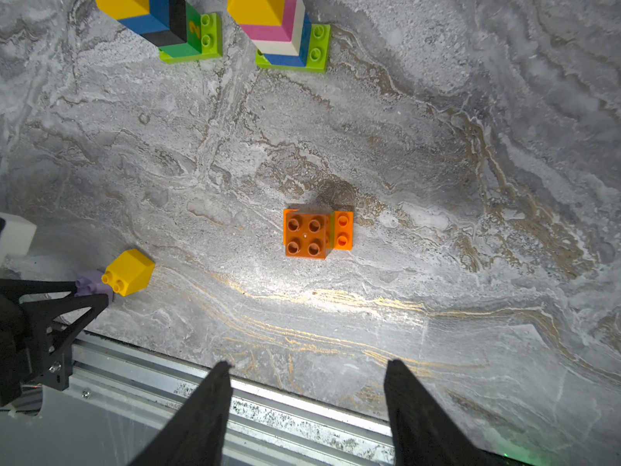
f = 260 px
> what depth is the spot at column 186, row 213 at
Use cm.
27.6 centimetres.
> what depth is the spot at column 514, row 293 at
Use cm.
20.9 centimetres.
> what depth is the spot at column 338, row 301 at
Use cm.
24.7 centimetres.
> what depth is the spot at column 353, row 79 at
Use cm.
21.8 centimetres.
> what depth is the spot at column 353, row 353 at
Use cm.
25.0 centimetres.
